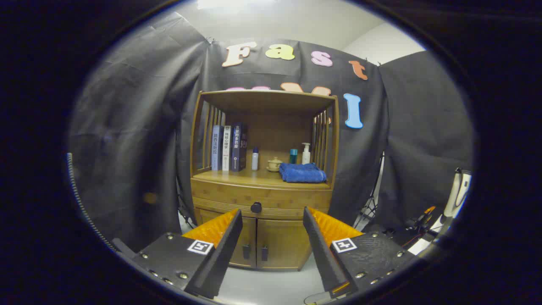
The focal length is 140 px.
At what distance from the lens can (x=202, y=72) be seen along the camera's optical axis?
0.791 meters

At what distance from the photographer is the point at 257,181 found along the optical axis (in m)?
0.526

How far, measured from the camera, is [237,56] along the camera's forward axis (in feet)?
2.697

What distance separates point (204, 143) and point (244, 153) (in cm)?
25.2

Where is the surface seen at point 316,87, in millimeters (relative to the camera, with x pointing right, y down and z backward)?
(303, -580, -831)

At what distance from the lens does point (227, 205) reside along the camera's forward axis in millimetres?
469

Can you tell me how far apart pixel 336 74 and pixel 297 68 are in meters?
0.319

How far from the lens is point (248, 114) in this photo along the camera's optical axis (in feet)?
2.604

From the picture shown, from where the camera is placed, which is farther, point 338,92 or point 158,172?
point 338,92

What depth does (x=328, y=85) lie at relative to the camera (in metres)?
0.827

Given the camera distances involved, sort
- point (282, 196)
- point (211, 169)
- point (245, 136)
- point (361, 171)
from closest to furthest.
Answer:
1. point (282, 196)
2. point (211, 169)
3. point (245, 136)
4. point (361, 171)

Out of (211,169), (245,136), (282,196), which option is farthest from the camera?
(245,136)

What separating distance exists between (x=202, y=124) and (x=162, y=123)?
11.36 inches

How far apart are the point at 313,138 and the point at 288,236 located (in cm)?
60.1

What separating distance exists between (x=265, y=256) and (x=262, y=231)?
20.0 cm

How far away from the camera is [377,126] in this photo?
82.0cm

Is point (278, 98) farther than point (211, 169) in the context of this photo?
No

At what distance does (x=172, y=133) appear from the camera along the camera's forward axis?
2.439 ft

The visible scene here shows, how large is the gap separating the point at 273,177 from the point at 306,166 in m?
0.164

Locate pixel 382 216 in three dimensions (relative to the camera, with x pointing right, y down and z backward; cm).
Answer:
(98.6, 60.8, -85.2)

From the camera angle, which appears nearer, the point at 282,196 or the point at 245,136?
the point at 282,196

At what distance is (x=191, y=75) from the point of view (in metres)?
0.735

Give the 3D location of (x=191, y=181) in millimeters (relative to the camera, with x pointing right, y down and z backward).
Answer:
(-321, 102, -467)
